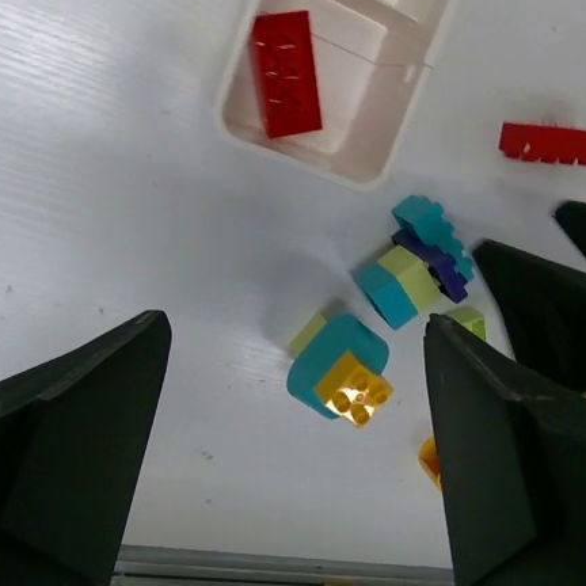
Someone named the side of the lime green brick seen at 410,270 that the red lego seen at 284,60 is on and got it right. Which side did they name, right or left?
left

With scissors working up from the picture's bottom, which of the red lego seen at 284,60 or the lime green brick seen at 410,270 do they reach first?
the lime green brick

If the picture were reflected across its vertical centre line, is the red lego seen at 284,60 then to the left or right of the lime green brick seen at 410,270?
right

